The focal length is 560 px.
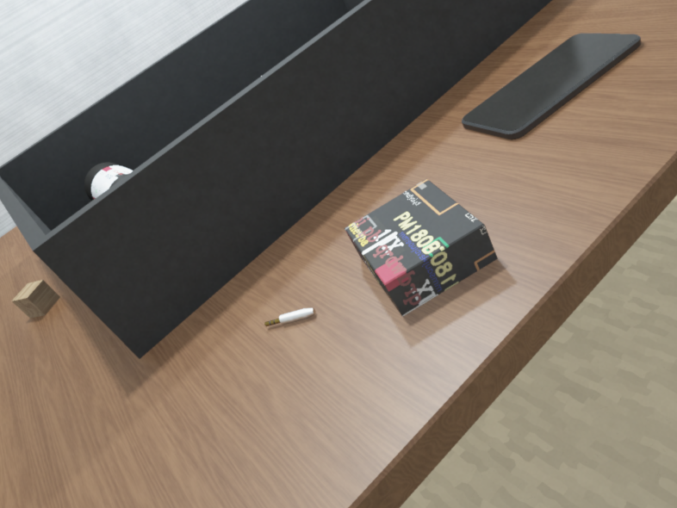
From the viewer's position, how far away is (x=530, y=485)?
0.885m

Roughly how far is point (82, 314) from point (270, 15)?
21.10 inches

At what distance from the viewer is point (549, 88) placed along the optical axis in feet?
1.551

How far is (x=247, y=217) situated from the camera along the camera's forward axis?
0.481m

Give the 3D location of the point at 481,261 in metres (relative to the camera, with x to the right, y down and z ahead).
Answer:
(0.089, 0.005, 0.352)

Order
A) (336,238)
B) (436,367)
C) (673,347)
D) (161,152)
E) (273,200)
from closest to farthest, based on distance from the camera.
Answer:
(436,367)
(161,152)
(336,238)
(273,200)
(673,347)

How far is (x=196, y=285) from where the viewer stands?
46.9 centimetres

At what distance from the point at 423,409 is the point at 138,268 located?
0.836 feet

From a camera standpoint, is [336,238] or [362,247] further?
[336,238]

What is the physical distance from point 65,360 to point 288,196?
251 mm

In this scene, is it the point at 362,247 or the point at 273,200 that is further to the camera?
the point at 273,200

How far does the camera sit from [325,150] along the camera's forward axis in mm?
510

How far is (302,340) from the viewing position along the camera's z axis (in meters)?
0.381

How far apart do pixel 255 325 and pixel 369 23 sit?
11.33 inches

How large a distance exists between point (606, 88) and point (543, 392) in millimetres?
681

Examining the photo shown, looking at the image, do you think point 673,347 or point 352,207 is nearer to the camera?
point 352,207

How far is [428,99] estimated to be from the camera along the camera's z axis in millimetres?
566

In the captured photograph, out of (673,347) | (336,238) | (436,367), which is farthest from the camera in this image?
(673,347)

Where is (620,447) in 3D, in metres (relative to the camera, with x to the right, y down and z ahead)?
(0.434, 0.298, 0.867)

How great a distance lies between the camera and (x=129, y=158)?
2.582 feet

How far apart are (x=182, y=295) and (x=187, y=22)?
74.6cm

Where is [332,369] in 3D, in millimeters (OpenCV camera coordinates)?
(-4, 72, 348)

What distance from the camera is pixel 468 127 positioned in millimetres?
495
